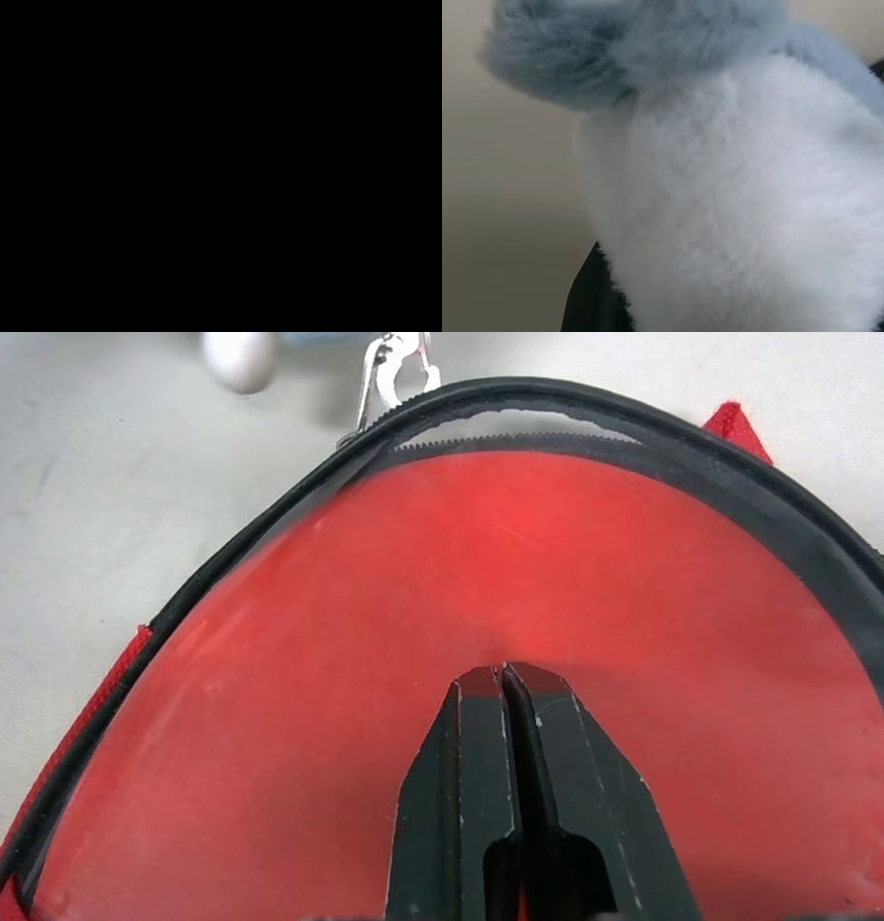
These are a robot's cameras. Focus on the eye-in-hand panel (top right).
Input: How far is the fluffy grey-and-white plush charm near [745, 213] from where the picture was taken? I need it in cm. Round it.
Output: 6 centimetres
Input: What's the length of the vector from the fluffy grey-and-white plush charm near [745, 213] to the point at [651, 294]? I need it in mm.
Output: 17 millimetres
